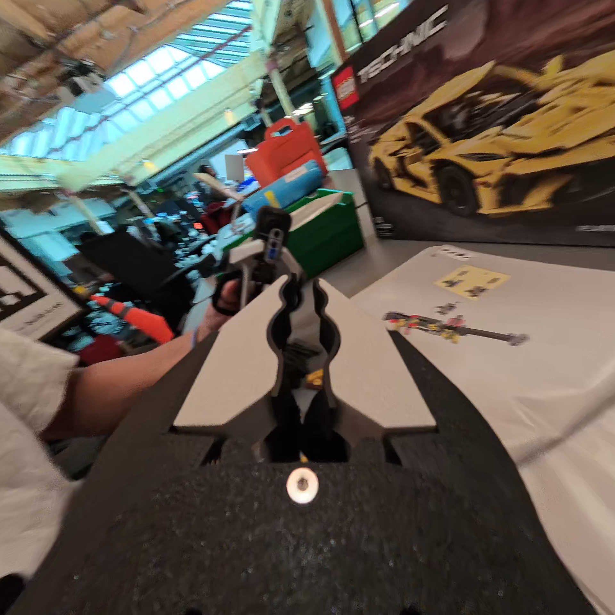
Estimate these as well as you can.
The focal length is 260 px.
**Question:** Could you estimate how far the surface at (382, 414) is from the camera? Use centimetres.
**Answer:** 6.7 cm.

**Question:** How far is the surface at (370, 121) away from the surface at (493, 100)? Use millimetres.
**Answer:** 157 mm.

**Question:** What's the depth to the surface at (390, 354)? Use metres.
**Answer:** 0.085 m.

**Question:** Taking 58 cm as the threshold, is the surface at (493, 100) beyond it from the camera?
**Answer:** No.

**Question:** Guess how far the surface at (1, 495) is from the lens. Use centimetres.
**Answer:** 22.2 cm.

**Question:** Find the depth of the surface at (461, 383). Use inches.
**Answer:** 8.1 in.

